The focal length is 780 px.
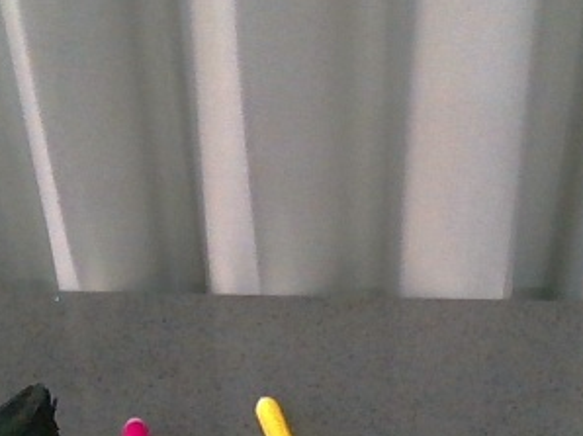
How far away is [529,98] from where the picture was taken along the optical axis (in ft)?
1.866

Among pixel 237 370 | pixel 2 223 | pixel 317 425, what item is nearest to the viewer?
pixel 317 425

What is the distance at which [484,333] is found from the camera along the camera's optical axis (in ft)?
1.985

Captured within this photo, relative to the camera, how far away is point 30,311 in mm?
642

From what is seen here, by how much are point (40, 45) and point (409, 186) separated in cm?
29.9

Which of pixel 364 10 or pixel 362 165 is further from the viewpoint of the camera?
pixel 362 165

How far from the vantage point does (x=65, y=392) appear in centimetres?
55.1

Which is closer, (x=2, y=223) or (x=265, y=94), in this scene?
(x=265, y=94)

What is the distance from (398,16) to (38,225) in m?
0.357

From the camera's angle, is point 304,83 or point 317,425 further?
point 304,83

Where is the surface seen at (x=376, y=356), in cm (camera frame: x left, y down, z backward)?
(-6.4, 10.4, -58.1)

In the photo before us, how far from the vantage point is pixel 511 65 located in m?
0.552

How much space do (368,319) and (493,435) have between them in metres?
0.152

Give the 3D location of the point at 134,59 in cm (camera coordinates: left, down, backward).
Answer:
(12.1, -12.2, -60.4)

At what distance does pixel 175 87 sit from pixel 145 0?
7.1 centimetres

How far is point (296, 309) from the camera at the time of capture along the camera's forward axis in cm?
63.9

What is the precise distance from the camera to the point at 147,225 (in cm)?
67.6

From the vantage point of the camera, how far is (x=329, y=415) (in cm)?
52.4

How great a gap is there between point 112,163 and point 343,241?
205mm

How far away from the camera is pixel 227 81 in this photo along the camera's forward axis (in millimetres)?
566

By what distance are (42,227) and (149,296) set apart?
0.117m

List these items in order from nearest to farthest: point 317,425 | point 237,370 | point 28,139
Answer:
point 317,425 → point 237,370 → point 28,139

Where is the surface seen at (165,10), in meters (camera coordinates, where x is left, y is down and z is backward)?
(0.095, -0.157, -0.594)
